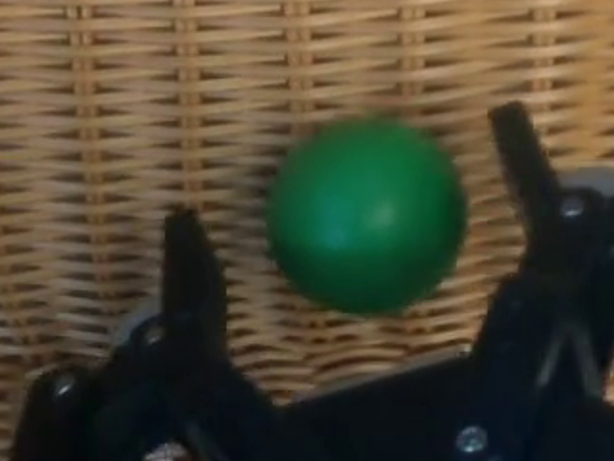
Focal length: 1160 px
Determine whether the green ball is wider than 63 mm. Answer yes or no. no
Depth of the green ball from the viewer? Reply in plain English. The camera is separated from the green ball by 240 mm.
